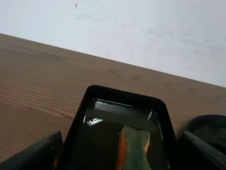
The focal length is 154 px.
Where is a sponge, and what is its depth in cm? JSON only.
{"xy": [133, 146], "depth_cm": 25.1}
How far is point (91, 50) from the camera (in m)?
0.576
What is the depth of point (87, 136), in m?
0.282
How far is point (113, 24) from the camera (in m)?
0.522
